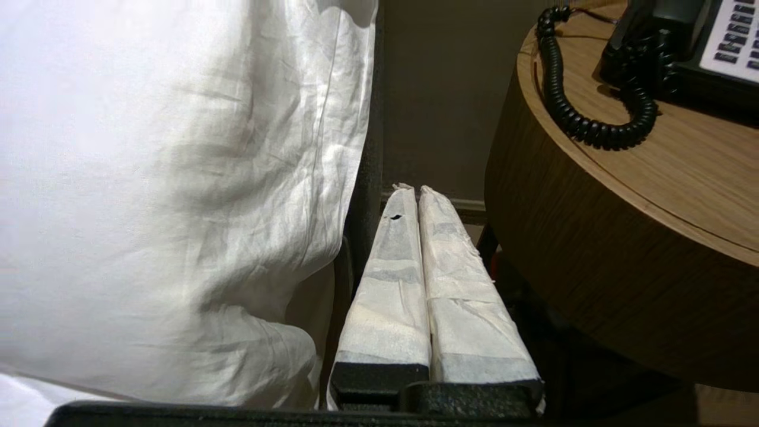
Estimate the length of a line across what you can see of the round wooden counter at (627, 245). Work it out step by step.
Actual span ~ 21.0 cm
Edge pixels: (589, 334), (688, 109)
Span in pixels = sqrt((688 - 589)**2 + (334 - 109)**2) = 246 px
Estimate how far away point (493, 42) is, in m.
0.606
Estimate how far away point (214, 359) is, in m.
0.191
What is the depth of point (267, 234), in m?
0.234
